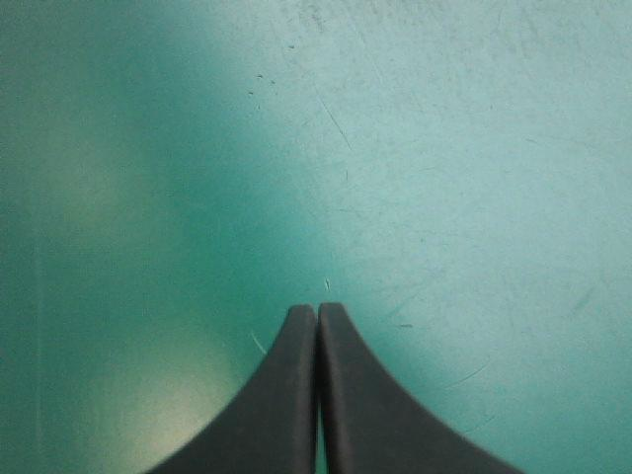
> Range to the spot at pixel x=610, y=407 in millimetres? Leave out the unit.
264
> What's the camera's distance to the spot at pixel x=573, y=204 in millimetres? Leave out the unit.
292
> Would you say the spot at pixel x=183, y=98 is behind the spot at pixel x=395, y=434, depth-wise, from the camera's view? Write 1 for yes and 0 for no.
1
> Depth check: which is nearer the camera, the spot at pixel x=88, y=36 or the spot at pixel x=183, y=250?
spot at pixel x=183, y=250
